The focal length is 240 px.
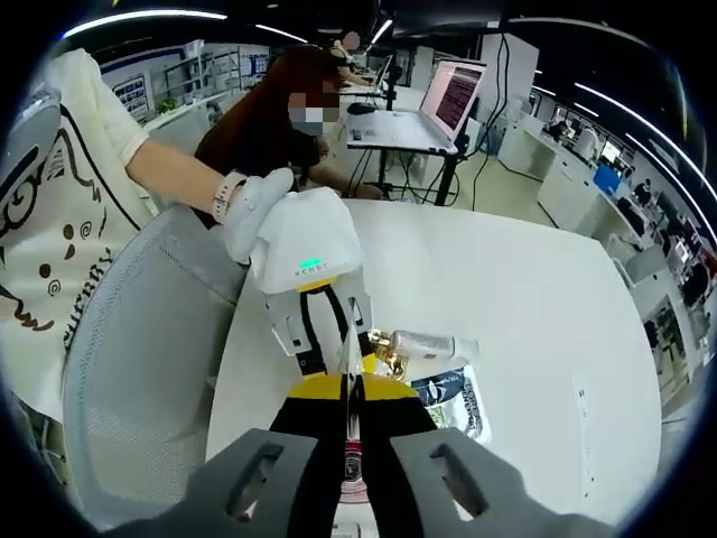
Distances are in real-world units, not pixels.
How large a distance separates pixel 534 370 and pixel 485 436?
14.4cm

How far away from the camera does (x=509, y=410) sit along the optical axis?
0.24 meters

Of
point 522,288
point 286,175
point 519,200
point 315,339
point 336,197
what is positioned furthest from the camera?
point 519,200

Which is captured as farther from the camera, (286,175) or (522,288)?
(522,288)

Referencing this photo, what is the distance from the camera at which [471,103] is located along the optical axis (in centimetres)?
37.7

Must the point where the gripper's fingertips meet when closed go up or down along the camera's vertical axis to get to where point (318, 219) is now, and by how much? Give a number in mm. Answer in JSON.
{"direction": "up", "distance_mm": 84}

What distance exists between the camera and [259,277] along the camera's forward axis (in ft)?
0.49

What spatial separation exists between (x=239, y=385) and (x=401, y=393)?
258mm

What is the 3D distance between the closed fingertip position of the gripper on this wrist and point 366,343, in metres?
0.08

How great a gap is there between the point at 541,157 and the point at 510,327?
353.4 centimetres

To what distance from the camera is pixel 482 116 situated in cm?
277.4

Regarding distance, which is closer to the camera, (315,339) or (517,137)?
(315,339)

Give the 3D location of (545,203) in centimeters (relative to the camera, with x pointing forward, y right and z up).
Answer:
(200.7, 219.0, 76.2)

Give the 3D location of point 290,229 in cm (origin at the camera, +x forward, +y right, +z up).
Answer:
(12.6, -3.5, 2.2)

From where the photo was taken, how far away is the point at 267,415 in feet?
0.77

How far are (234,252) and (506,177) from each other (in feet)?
11.05

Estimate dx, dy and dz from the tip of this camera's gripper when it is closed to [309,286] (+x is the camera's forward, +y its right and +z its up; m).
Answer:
(0.012, -0.038, 0.045)

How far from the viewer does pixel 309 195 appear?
139 millimetres

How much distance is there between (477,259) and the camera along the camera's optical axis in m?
0.43

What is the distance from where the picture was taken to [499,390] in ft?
0.85

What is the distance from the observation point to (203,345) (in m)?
0.31

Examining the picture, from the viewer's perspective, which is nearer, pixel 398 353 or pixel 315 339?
pixel 315 339

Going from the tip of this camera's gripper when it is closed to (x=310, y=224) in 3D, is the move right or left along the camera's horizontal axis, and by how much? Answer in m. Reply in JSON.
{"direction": "left", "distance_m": 0.036}

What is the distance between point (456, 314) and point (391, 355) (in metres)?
0.13

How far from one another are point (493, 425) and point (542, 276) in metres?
0.36

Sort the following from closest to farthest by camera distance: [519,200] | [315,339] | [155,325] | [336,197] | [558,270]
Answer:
[336,197], [315,339], [155,325], [558,270], [519,200]

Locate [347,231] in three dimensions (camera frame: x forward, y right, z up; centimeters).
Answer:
(14.1, -0.4, 2.3)
